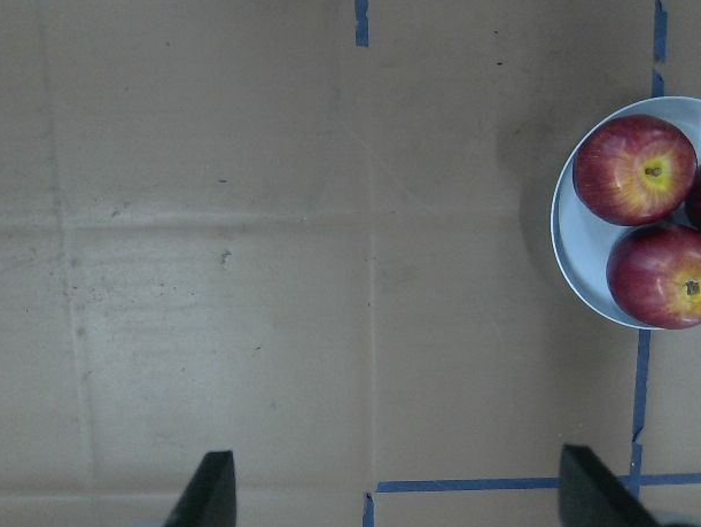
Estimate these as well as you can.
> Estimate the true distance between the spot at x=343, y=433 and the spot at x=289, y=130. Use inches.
10.2 inches.
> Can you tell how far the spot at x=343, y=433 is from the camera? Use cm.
46.1 centimetres.
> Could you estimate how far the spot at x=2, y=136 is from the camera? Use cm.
42.7 centimetres.
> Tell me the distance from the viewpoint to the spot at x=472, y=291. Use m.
0.443 metres.
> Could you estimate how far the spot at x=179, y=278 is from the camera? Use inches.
17.4 inches.
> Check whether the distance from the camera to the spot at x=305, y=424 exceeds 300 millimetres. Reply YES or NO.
YES.
